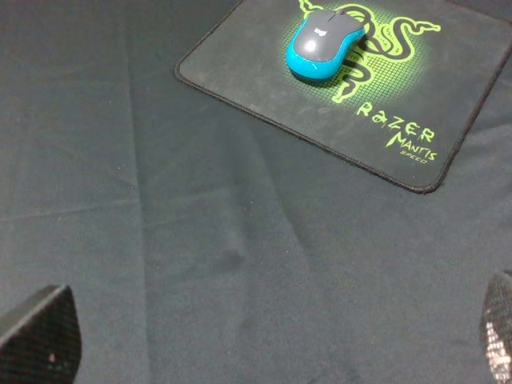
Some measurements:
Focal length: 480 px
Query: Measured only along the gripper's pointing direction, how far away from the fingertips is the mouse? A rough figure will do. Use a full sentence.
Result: To be level with the mouse, the gripper must still advance 36 centimetres.
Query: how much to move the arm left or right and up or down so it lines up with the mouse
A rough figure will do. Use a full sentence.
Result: The sideways and vertical offset from the gripper's axis to the mouse is 5 centimetres right and 3 centimetres up.
